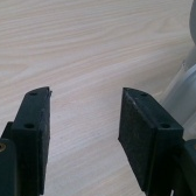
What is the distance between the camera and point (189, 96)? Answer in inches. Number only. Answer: 6.1
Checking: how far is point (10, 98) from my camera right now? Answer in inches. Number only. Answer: 8.4
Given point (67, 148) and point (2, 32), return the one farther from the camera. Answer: point (2, 32)
